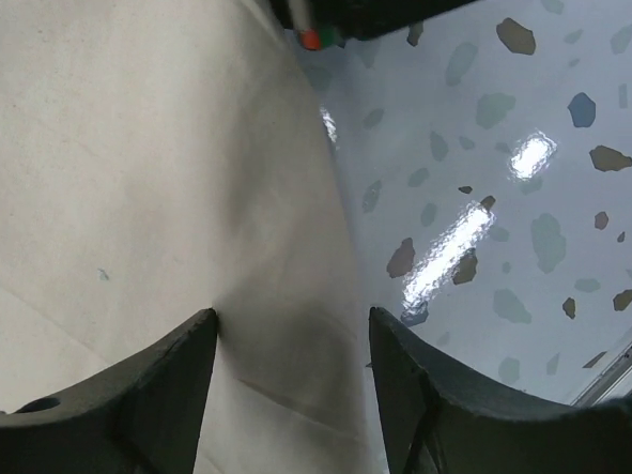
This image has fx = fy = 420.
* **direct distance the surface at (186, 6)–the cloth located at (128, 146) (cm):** 4.8
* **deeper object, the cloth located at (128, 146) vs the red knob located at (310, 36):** cloth
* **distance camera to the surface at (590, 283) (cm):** 19.8
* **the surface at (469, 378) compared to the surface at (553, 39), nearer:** surface at (469, 378)
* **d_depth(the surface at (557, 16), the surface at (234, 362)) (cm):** 4.3
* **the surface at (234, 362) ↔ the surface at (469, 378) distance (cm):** 8.8
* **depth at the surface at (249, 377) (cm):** 14.6
